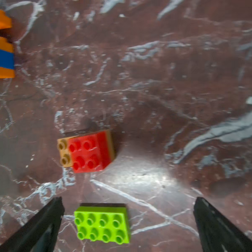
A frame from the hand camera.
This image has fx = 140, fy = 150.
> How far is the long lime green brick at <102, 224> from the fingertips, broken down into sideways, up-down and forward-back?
Left: 0.028 m, down: 0.073 m, forward: 0.030 m
